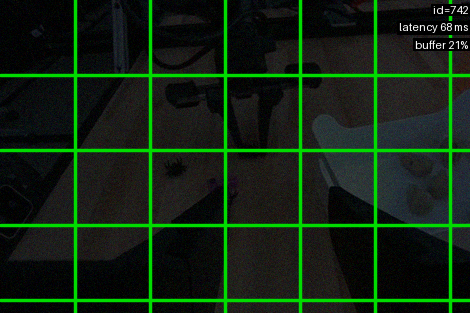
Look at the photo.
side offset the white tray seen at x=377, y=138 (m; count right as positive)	+0.118
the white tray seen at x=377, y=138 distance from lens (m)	0.305
